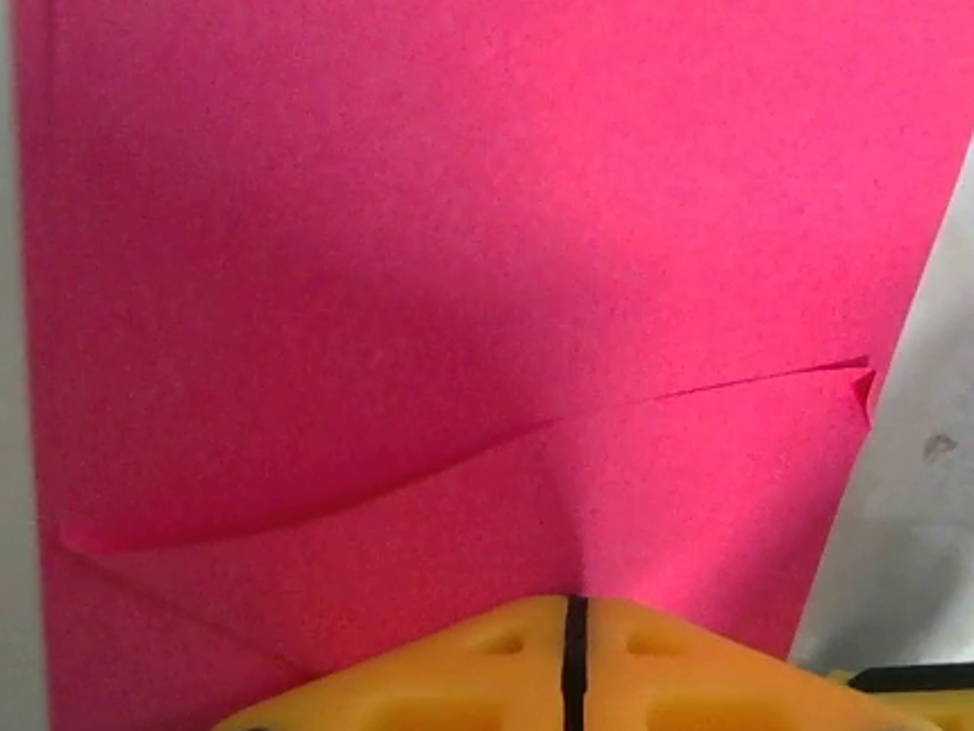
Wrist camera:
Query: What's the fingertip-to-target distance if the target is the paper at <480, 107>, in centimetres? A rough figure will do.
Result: The fingertips are 6 cm from the paper at <480, 107>.
